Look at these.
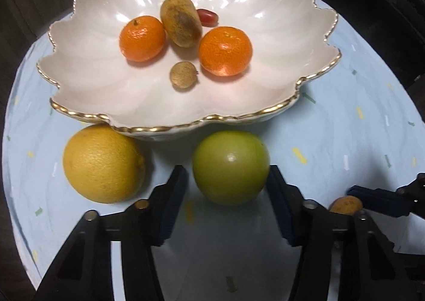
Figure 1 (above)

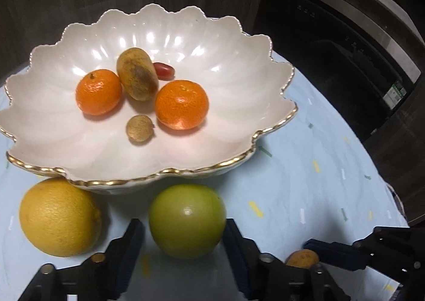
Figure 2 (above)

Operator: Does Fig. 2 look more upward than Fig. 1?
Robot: yes
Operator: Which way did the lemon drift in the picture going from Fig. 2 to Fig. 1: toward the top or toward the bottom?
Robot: toward the top
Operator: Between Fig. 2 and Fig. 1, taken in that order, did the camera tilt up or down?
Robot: down
